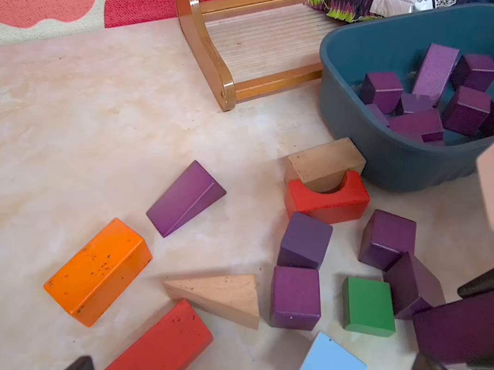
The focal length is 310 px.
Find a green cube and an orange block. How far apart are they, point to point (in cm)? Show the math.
Green cube: pixel (367, 294), depth ~ 20.8 cm
Orange block: pixel (99, 272), depth ~ 19.8 cm
Offset in the image plane ~ 17.5 cm
Depth offset = 20.8 - 19.8 = 1.0 cm
Total distance = sqrt(offset in the image plane**2 + depth offset**2) = sqrt(17.5**2 + 1.0**2) = 17.5 cm
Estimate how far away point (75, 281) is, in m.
0.195
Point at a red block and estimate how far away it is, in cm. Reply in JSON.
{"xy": [158, 357], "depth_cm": 18.4}
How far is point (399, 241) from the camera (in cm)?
21.4
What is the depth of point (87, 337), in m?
0.205
